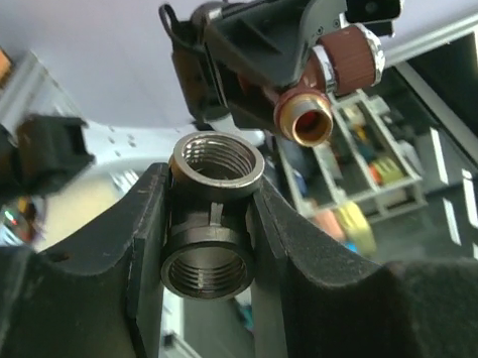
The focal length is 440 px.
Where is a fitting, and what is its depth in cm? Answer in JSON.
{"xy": [217, 163], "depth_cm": 13.2}
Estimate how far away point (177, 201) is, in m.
0.123
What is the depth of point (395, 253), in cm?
427.2
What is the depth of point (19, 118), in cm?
67.7
